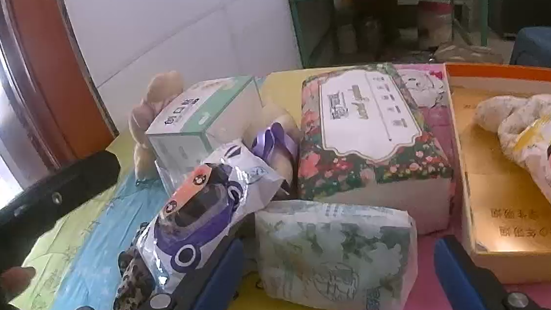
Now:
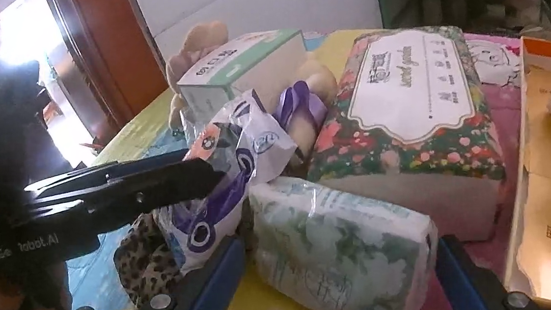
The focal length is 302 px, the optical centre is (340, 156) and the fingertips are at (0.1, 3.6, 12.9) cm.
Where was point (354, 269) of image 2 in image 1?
[359, 261]
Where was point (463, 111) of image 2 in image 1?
[413, 132]
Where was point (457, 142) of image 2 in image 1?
[414, 155]
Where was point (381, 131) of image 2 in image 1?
[355, 155]
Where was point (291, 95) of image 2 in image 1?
[270, 136]
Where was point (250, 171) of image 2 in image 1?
[239, 201]
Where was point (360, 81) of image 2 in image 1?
[324, 118]
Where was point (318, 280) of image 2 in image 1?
[326, 281]
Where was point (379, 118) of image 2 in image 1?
[350, 145]
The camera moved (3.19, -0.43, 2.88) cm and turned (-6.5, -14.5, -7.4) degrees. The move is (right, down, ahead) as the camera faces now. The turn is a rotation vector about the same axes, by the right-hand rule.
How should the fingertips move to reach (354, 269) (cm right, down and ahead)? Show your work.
In image 1: (359, 261)
Lens distortion: small
Corrected for the turn = (359, 261) rotated by (6.5, 14.5, 7.4) degrees = (425, 234)
Parallax in x = 425 - 354 = 71 px
Pixels from centre = 425 - 340 = 85 px
Depth = (focal length * move right - pixels from centre * move ahead) / parallax = (302 * 3.19 - 85 * 2.88) / 71 = (963.38 - 244.8) / 71 = 718.58 / 71 = 10.1 cm
Right of the camera: about 0.5 cm
Down from the camera: about 4.0 cm
Offset = (right, down, depth) - fingertips = (0.5, 4.0, 10.1) - (0.1, 3.6, 12.9) = (0.4, 0.4, -2.8) cm
If I closed now, would that point be between the fingertips? maybe
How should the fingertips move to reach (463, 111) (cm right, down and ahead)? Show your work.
In image 1: (413, 132)
Lens distortion: too large to triangulate
Estimated depth: about 12.3 cm
Right of the camera: about 5.4 cm
Down from the camera: about -2.0 cm
Offset = (right, down, depth) - fingertips = (5.4, -2.0, 12.3) - (0.1, 3.6, 12.9) = (5.3, -5.6, -0.6) cm
If I closed now, would that point be between the fingertips? no
